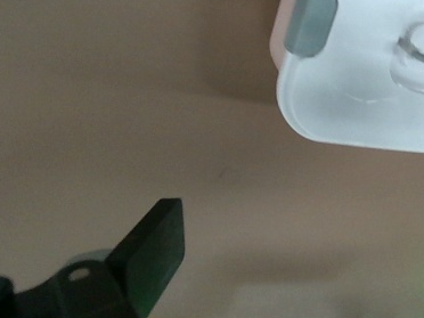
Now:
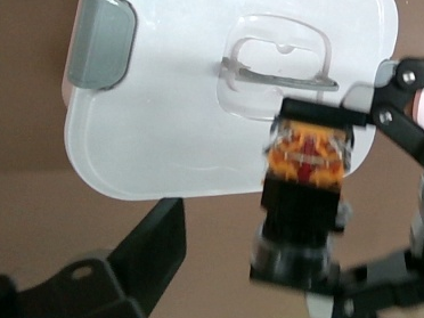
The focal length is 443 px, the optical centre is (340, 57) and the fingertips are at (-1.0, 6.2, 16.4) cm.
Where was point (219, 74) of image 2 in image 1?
[393, 51]
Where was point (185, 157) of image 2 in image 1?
[359, 115]
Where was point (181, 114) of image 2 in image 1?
[360, 81]
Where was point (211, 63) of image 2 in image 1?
[388, 42]
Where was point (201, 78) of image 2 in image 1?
[379, 53]
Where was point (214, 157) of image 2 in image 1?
[381, 118]
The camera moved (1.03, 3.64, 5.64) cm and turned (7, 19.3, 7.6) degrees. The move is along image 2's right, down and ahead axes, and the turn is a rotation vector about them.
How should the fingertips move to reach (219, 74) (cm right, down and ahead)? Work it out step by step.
Match in image 1: (393, 51)
Lens distortion: small
Corrected for the turn = (393, 51) rotated by (-7, -19.3, -7.6) degrees = (245, 109)
Parallax in y = 109 − 74 = 35 px
Pixels from centre = 109 − 57 = 52 px
Depth = (focal length × move down − pixels from centre × move ahead) / parallax = (443 × 3.64 − 52 × 5.64) / 35 = (1612.52 − 293.28) / 35 = 1319.24 / 35 = 37.7 cm
Right of the camera = (x − centre x) × depth / focal length = (219 − 340) × 37.7 / 443 = -10.3 cm
Down from the camera = (y − centre y) × depth / focal length = (74 − 57) × 37.7 / 443 = 1.4 cm
From the fingertips = (right, down, depth) − fingertips = (-10.3, 1.4, 37.7) − (-1.0, 6.2, 16.4) = (-9.3, -4.8, 21.3) cm
If I closed now, would that point be between the fingertips? no
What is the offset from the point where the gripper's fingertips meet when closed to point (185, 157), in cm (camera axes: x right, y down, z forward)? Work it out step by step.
Match in image 1: (359, 115)
Lens distortion: small
Corrected for the turn = (359, 115) rotated by (-7, -19.3, -7.6) degrees = (217, 182)
Parallax in x = 217 − 185 = 32 px
Pixels from centre = 217 − 340 = -123 px
Depth = (focal length × move right − pixels from centre × move ahead) / parallax = (443 × 1.03 − (-123) × 5.64) / 32 = (456.29 − (-693.72)) / 32 = 1150.01 / 32 = 35.9 cm
Right of the camera ≈ -12.7 cm
Down from the camera ≈ 8.2 cm
From the fingertips = (right, down, depth) − fingertips = (-12.7, 8.2, 35.9) − (-1.0, 6.2, 16.4) = (-11.7, 2.0, 19.5) cm
If I closed now, would that point be between the fingertips? no
